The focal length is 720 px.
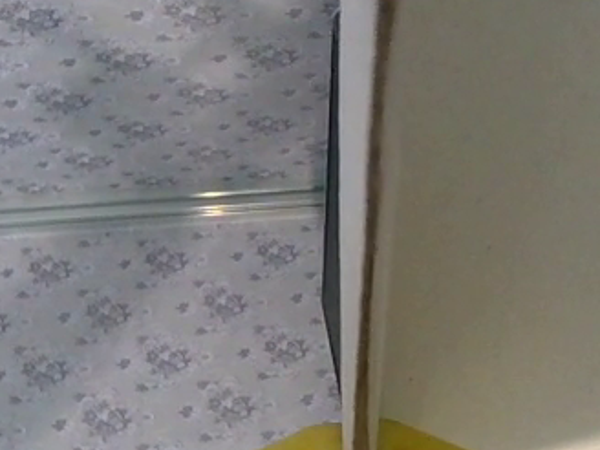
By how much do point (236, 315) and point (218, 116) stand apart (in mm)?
235

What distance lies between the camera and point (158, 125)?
0.734 meters

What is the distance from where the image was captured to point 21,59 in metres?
0.619

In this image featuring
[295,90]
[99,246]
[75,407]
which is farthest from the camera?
[99,246]

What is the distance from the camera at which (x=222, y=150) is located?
79.2cm

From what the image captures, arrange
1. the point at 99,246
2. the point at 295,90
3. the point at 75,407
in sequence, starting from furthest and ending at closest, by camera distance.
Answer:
1. the point at 99,246
2. the point at 75,407
3. the point at 295,90

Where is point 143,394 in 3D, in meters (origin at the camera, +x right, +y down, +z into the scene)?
(-0.166, 0.180, 0.785)

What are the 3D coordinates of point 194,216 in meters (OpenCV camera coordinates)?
(-0.125, -0.011, 0.873)

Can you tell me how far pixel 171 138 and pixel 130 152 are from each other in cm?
5.0

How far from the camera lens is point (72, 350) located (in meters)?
0.802

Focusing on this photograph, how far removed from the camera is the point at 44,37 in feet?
1.959

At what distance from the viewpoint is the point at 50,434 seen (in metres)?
0.764

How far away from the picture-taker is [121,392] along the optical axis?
785mm

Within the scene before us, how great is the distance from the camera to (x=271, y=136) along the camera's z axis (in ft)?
2.531

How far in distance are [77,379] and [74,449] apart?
7.2cm

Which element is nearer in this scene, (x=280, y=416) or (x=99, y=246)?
(x=280, y=416)

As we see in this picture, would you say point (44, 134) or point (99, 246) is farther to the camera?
point (99, 246)

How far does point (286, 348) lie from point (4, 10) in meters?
0.449

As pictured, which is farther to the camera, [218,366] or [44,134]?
[218,366]

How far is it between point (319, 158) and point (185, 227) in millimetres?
183

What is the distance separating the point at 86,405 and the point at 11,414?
0.248ft

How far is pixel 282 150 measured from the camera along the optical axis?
0.803 metres

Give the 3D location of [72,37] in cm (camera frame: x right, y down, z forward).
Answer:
(-18.9, -15.7, 60.0)
